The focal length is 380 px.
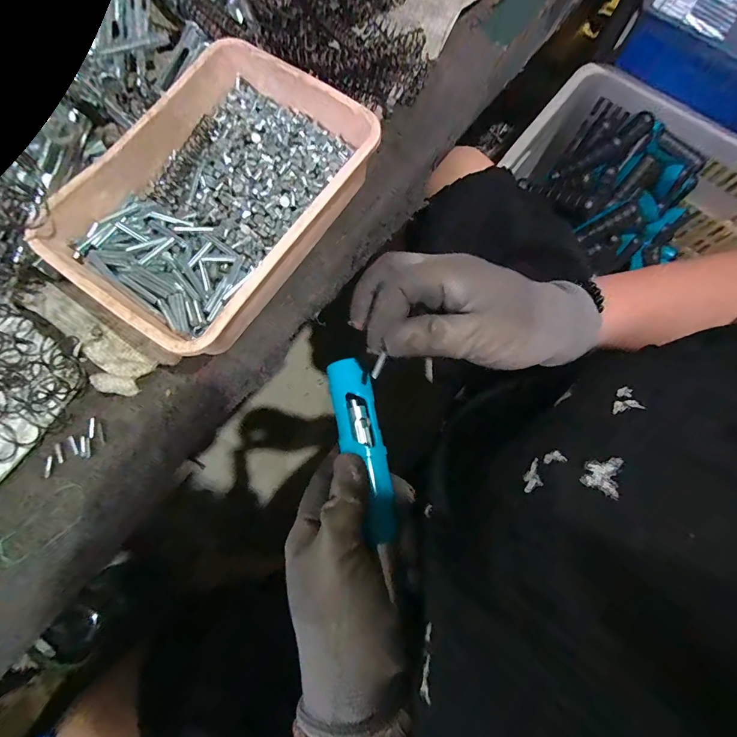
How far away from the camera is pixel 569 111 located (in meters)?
0.71

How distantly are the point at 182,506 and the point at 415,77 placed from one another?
0.74 meters

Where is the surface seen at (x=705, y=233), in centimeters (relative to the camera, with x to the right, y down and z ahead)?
(66.4, -26.5, 75.4)

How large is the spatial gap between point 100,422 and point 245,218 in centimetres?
16.5

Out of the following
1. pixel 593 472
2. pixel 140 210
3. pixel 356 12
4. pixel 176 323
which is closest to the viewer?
pixel 593 472

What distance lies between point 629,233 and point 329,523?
0.70 m

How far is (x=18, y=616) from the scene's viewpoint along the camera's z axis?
221 mm

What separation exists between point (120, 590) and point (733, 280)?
0.82 metres

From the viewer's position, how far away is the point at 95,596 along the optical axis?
1.887ft

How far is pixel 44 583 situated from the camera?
0.22 meters

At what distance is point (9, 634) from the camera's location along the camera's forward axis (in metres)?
0.22

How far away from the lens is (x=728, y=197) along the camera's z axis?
2.227ft

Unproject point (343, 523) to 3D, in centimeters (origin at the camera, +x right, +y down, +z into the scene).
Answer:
(-1.4, 8.8, 21.7)

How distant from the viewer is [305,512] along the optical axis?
0.798 ft

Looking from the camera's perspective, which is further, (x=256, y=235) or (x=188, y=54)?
(x=188, y=54)

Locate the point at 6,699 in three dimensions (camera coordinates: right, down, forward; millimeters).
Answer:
(-426, 390, 451)

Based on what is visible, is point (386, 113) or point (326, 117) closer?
point (326, 117)

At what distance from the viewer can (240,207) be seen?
10.60 inches

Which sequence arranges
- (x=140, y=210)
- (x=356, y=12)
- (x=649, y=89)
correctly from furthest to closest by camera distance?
(x=649, y=89) > (x=356, y=12) > (x=140, y=210)

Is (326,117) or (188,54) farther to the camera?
(188,54)

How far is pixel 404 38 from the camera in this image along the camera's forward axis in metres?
0.30

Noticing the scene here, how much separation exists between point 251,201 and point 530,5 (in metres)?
0.30

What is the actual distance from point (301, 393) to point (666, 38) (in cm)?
85.6
